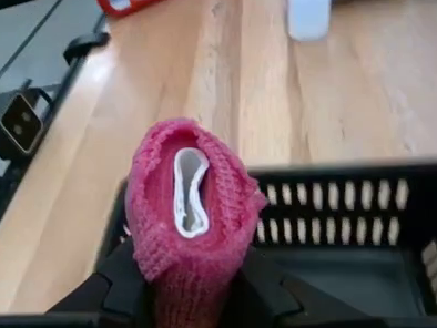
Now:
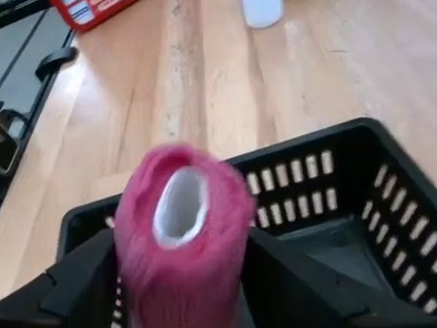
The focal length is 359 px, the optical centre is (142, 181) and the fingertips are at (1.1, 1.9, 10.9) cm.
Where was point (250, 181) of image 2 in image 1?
[284, 193]
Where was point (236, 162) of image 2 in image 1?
[272, 174]
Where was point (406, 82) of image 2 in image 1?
out of view
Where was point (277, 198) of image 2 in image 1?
[319, 218]
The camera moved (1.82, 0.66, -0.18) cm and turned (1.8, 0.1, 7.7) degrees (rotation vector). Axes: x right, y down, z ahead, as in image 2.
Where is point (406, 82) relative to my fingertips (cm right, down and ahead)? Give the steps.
In image 1: out of view, so can't triangulate
Depth ≈ 22.7 cm
Right of the camera ≈ 17.0 cm
Down from the camera ≈ -6.3 cm
From the fingertips = (right, down, depth) - fingertips = (17.0, -6.3, 22.7) - (1.1, 1.9, 10.9) = (15.9, -8.2, 11.8) cm
Between the fingers? no
